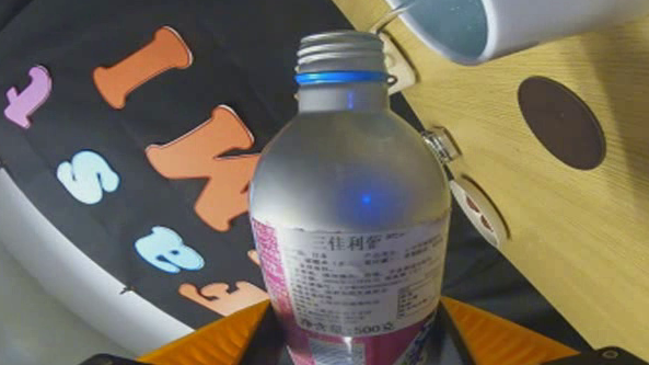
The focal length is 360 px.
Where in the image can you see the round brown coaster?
[560,121]

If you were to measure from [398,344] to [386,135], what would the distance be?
0.258 feet

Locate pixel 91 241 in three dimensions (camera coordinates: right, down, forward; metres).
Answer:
(-0.681, 0.198, 0.872)

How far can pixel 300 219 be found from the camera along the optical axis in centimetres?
9.2

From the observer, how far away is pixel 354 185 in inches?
3.54

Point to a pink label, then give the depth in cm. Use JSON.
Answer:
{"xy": [349, 229], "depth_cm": 8.9}

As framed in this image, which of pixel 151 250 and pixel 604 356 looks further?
pixel 151 250

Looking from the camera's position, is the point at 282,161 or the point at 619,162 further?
the point at 619,162

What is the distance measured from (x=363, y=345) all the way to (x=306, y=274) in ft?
0.117

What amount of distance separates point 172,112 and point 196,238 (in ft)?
1.257

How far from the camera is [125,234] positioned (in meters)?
0.862

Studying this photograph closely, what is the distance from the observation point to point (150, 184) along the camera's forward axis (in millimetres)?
789

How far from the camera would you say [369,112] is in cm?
10.0

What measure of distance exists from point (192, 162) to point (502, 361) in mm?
777

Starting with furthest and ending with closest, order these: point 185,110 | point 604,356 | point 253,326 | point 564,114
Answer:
point 185,110 → point 564,114 → point 253,326 → point 604,356

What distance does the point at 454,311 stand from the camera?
12.1cm

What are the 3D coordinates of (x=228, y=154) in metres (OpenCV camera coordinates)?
(-0.212, -0.071, 0.767)

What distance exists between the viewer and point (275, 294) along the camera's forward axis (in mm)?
112

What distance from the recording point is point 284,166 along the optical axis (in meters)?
0.097
